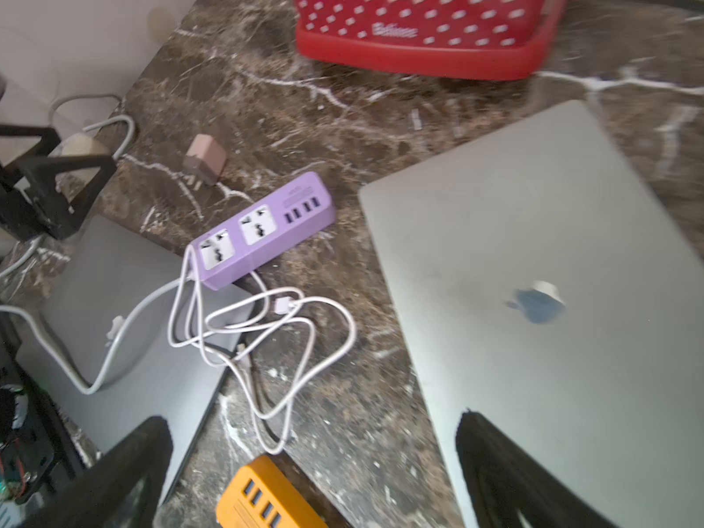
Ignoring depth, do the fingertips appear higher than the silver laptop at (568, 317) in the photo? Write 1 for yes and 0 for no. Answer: 0
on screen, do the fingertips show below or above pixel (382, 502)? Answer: above
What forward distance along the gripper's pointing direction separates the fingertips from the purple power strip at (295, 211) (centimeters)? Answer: 23.0 cm
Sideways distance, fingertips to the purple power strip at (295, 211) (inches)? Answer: 0.8 in left
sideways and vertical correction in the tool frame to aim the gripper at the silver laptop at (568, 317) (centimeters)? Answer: 19.2 cm right; 4.8 cm down
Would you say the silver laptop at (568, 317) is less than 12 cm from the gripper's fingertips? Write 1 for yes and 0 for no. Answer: 0
